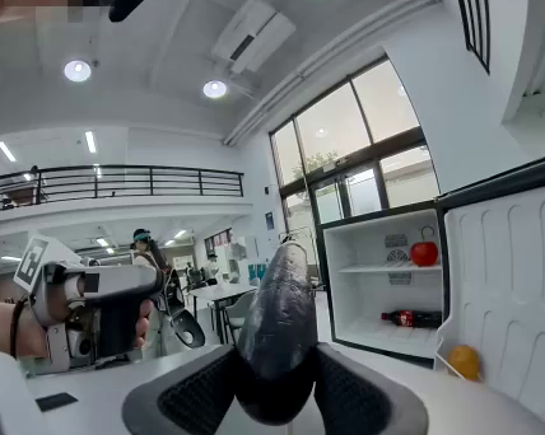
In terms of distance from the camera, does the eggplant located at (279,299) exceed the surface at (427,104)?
No
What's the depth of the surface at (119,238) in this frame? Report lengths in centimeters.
439.3 cm, roughly.
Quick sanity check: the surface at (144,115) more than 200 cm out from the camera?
Yes
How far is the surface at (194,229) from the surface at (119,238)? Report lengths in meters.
Close to 2.124 m.
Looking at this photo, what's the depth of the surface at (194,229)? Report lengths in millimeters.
It's roughly 5491 mm from the lens.
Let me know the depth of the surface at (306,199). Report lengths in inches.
The surface at (306,199) sits about 178.0 in away.
